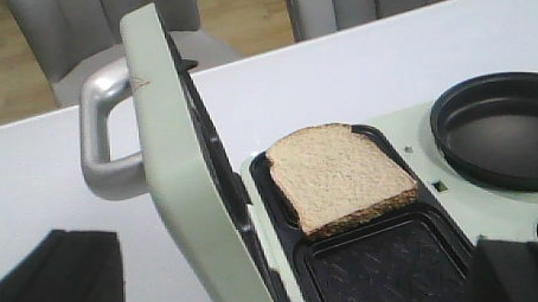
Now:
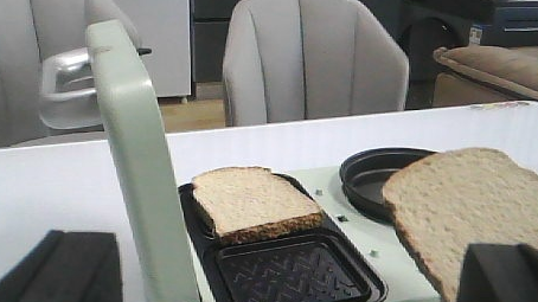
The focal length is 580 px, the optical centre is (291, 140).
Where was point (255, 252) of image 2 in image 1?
[347, 243]
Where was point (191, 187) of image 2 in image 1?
[267, 161]
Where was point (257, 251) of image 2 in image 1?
[349, 242]
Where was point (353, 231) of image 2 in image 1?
[454, 204]
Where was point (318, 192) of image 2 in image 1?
[407, 149]
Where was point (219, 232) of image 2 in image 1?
[306, 229]
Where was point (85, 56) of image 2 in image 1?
[125, 71]
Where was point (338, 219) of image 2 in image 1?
[435, 188]
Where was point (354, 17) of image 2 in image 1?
out of view
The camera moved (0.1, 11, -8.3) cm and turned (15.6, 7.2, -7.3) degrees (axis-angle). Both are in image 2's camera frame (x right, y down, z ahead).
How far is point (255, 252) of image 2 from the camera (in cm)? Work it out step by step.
Match in image 1: (347, 243)
Lens distortion: small
With the camera's turn undone = (347, 243) rotated by (-15.6, -7.2, 7.3) degrees = (250, 420)
Shift in y = 420 − 252 = 168 px
Pixels from centre = 420 − 140 = 280 px
Depth = (focal length × move down − pixels from centre × move ahead) ÷ shift = (580 × 11 − 280 × (-8.3)) ÷ 168 = (6380 − (-2324)) ÷ 168 = 8704 ÷ 168 = 51.8 cm
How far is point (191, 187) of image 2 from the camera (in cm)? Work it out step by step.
Match in image 1: (267, 161)
Lens distortion: small
With the camera's turn undone = (267, 161) rotated by (-15.6, -7.2, 7.3) degrees = (177, 318)
Shift in y = 318 − 187 = 131 px
Pixels from centre = 318 − 140 = 178 px
Depth = (focal length × move down − pixels from centre × move ahead) ÷ shift = (580 × 11 − 178 × (-8.3)) ÷ 131 = (6380 − (-1477.4)) ÷ 131 = 7857.4 ÷ 131 = 60.0 cm
